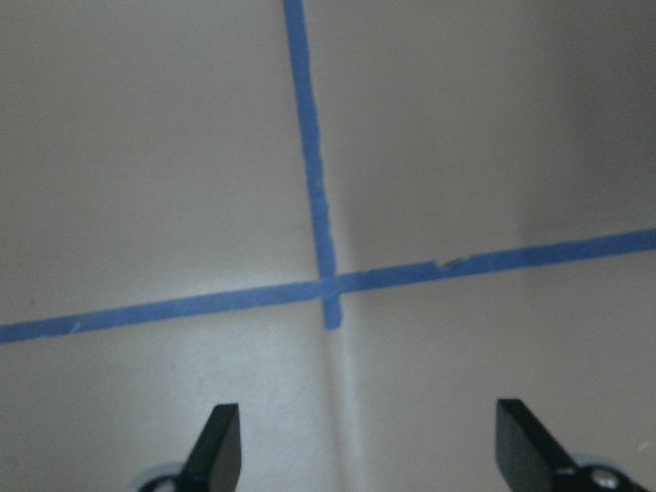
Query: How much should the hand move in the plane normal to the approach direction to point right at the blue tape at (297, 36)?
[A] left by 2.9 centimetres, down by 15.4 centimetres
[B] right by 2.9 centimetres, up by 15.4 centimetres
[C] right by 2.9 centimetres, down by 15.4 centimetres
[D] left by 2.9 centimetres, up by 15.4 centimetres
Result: [D] left by 2.9 centimetres, up by 15.4 centimetres
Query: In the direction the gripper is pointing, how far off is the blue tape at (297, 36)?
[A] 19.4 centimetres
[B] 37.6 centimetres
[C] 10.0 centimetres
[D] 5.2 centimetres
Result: [C] 10.0 centimetres
